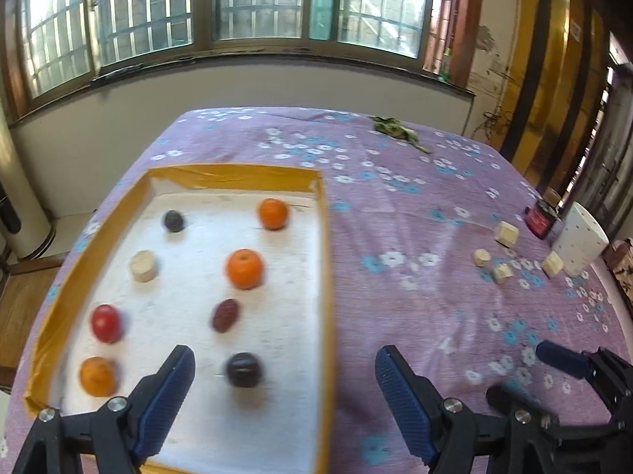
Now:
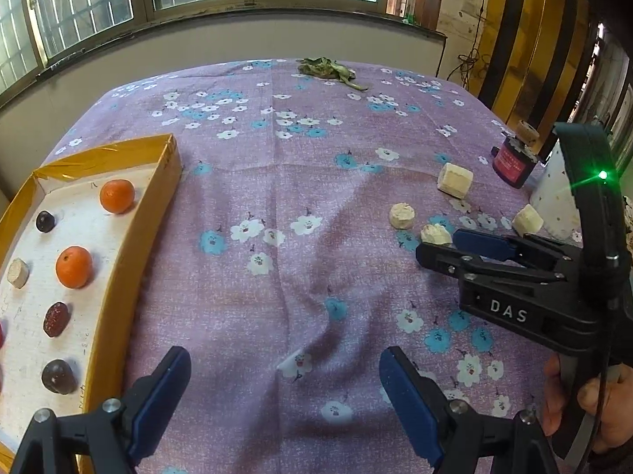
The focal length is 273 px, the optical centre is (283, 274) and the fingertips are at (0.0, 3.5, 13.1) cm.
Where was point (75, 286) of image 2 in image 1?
[244, 287]
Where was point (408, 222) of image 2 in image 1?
[486, 262]
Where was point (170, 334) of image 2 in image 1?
[358, 329]
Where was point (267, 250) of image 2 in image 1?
[412, 274]
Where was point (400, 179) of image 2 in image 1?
[474, 232]
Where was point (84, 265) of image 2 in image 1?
[260, 269]
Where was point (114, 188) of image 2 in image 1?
[276, 206]
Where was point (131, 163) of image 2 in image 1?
[272, 187]
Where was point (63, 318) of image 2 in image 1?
[233, 315]
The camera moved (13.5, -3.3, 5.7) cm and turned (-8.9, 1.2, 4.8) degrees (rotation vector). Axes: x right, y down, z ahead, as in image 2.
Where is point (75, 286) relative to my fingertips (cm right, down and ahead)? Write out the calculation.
Same point in image 1: (244, 287)
Lens distortion: too large to triangulate
Depth by eye ≈ 17.7 cm
Right of the camera ≈ -17.2 cm
Down from the camera ≈ 1.0 cm
Offset = (right, down, depth) - fingertips = (-17.2, 1.0, 17.7) - (0.0, 3.5, 13.1) = (-17.2, -2.5, 4.6) cm
Between the fingers? no
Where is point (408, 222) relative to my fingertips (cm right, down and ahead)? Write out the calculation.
Same point in image 1: (486, 262)
Lens distortion: too large to triangulate
Depth by eye ≈ 20.6 cm
Right of the camera ≈ 10.3 cm
Down from the camera ≈ -4.3 cm
Offset = (right, down, depth) - fingertips = (10.3, -4.3, 20.6) - (0.0, 3.5, 13.1) = (10.3, -7.8, 7.5) cm
Between the fingers? no
